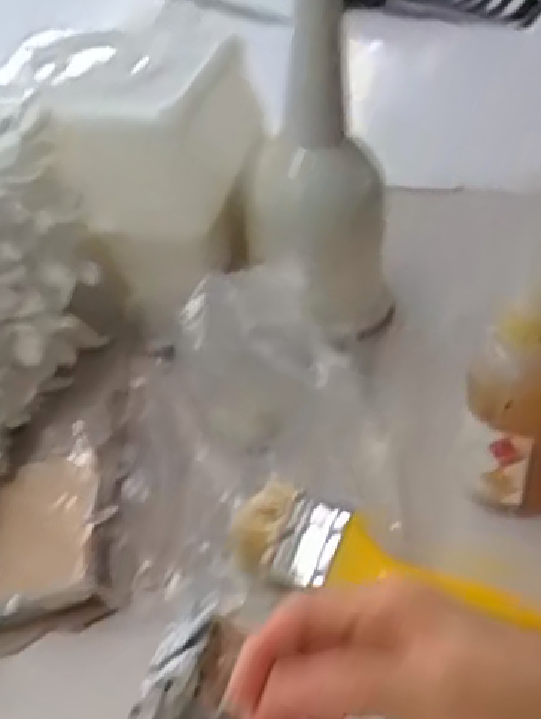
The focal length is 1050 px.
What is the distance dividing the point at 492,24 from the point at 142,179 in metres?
0.622

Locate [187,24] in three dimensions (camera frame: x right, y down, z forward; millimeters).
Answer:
(-97, -388, 1335)

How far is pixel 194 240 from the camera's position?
665 mm

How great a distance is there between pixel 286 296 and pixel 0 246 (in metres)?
0.159

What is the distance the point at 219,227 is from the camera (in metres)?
0.684

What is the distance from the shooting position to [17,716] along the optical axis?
49.5cm

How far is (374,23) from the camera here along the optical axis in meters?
1.188

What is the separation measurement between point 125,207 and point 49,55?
116 mm

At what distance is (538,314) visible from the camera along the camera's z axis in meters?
0.518

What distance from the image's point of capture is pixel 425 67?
1.226m

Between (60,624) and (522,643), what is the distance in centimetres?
26.2

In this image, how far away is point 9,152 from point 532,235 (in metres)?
0.397

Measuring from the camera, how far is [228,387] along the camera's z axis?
2.058 ft

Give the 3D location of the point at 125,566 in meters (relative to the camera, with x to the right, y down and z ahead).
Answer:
(-0.078, 0.112, 0.561)

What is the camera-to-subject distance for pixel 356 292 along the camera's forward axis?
676mm

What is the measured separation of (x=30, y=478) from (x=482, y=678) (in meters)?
0.322

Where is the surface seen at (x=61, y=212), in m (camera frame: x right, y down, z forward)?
(-0.125, -0.086, 0.664)

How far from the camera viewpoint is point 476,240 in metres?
0.821
